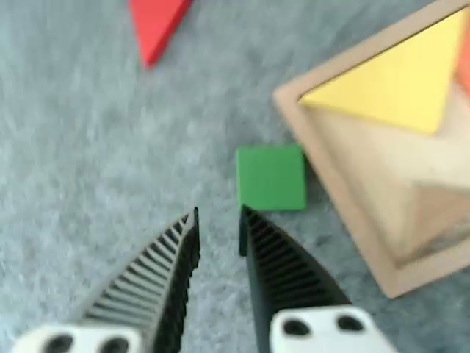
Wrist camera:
> Can I get the width of the green square?
3.5 cm
